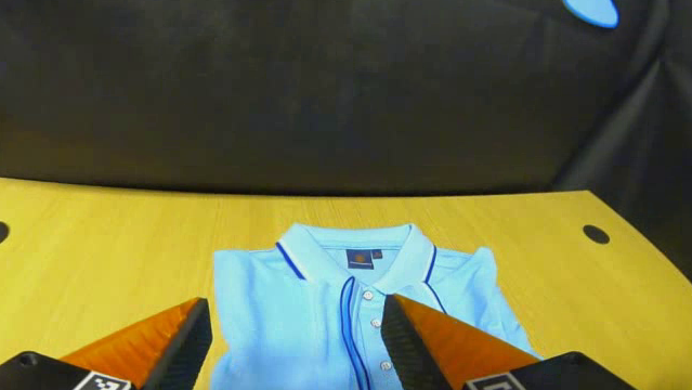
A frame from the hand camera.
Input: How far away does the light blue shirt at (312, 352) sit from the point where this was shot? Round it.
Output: I'd estimate 23 cm.
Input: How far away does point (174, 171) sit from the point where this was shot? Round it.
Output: I'd estimate 37 cm.
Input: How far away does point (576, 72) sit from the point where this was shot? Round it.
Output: I'd estimate 39 cm.
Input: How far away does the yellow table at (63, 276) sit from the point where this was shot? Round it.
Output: I'd estimate 24 cm.
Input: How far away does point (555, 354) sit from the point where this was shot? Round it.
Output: I'd estimate 25 cm.
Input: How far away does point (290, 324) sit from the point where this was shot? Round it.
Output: I'd estimate 25 cm.
